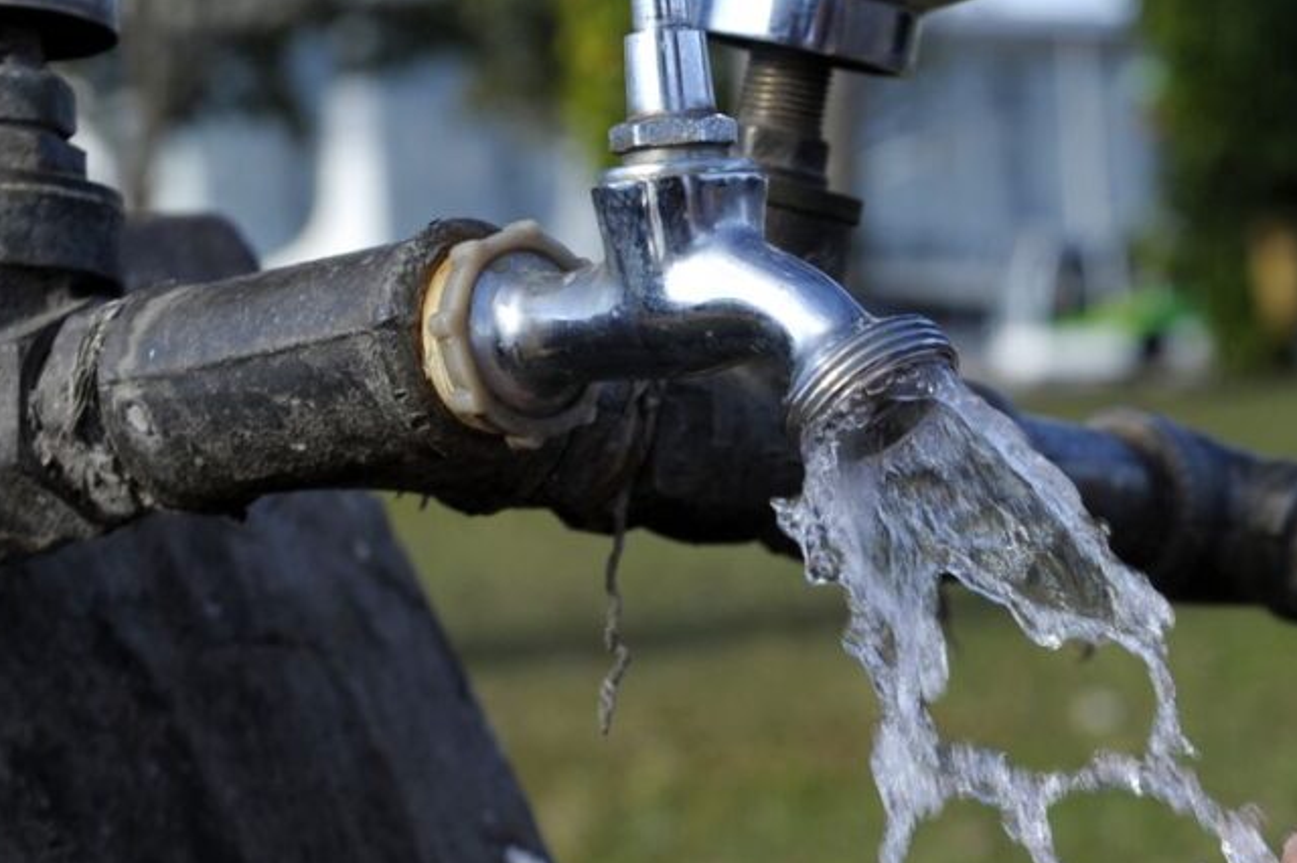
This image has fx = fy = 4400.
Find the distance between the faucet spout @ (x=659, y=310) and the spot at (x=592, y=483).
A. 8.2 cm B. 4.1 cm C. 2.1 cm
A
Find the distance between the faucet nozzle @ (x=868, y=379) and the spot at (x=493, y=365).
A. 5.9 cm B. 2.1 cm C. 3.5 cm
A
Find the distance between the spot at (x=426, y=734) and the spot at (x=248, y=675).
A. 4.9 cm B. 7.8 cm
A
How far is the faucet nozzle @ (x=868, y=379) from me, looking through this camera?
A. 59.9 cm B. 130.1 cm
A
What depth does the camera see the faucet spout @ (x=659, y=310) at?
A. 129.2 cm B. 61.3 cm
B
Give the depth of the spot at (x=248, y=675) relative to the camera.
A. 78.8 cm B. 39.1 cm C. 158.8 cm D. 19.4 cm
A
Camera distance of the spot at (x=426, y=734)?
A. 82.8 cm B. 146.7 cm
A
